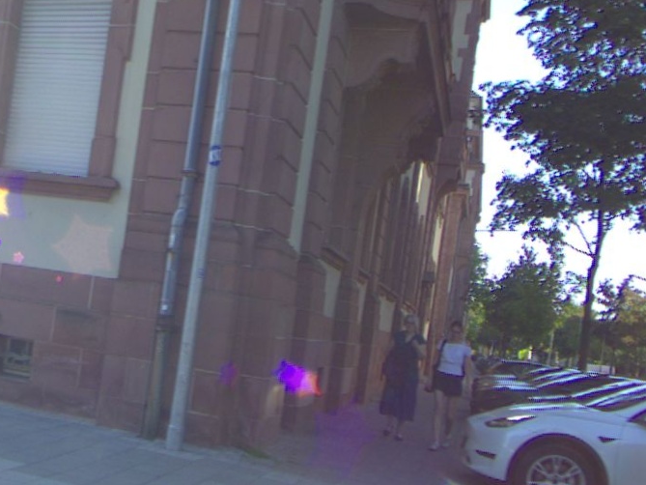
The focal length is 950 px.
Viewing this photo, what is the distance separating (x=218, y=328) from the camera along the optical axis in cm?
920

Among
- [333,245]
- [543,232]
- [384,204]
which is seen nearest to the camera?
[333,245]

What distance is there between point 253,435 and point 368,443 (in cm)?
354

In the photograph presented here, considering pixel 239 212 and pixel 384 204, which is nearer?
pixel 239 212

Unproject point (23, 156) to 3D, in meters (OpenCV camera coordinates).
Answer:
(-3.29, -0.94, 10.28)

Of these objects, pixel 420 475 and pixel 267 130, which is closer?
pixel 267 130

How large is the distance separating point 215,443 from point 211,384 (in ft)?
1.83

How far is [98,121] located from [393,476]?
4.71 meters

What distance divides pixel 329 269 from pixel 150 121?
17.3 feet

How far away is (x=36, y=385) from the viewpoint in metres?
9.64

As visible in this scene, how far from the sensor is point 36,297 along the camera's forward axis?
9803 millimetres

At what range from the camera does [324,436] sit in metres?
12.5

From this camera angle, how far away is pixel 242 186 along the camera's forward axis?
9511 mm

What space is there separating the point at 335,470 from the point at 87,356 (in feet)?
8.97

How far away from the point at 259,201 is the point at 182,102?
1.24m

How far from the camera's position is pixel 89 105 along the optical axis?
403 inches

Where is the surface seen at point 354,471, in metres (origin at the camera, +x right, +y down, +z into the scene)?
(0.31, 2.21, 9.74)

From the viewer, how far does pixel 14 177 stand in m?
9.86

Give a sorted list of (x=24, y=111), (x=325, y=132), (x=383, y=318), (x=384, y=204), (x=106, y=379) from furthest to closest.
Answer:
(x=383, y=318) → (x=384, y=204) → (x=325, y=132) → (x=24, y=111) → (x=106, y=379)

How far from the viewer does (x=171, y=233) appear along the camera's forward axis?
9411 millimetres

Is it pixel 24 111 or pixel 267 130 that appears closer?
pixel 267 130

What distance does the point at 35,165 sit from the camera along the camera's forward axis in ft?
33.6

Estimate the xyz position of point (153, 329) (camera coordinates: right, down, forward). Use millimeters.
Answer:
(-1655, 820, 9299)
